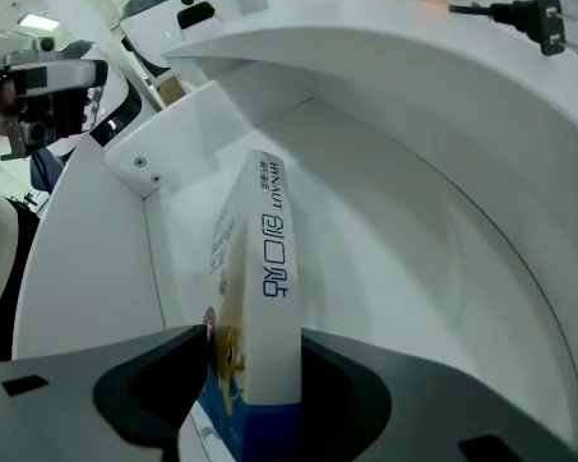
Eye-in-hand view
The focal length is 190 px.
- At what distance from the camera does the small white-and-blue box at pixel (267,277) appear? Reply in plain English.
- The distance from the camera to the small white-and-blue box at pixel (267,277) is 0.083m.
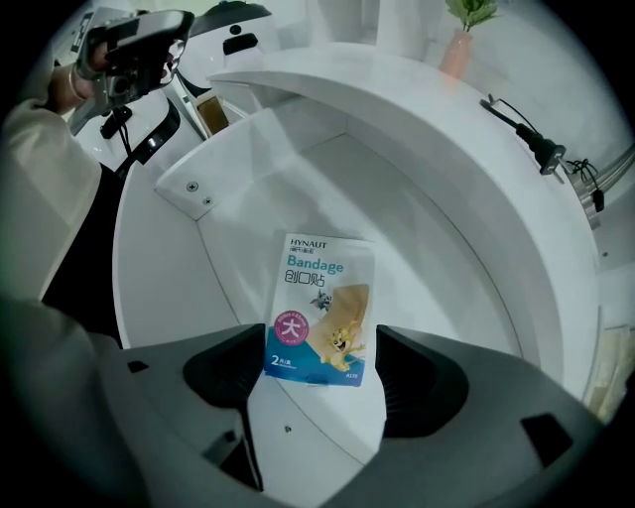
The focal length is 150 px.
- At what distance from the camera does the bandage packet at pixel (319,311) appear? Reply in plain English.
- The distance from the camera to the bandage packet at pixel (319,311) is 0.126m.
